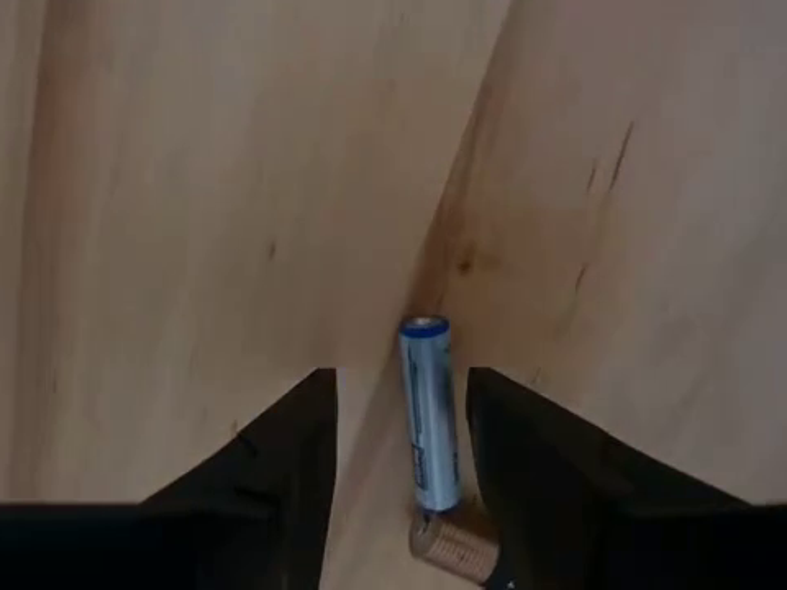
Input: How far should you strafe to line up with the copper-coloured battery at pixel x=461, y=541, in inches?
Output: 0.6 in to the right.
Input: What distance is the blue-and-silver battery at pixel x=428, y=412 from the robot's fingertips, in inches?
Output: Around 0.3 in.
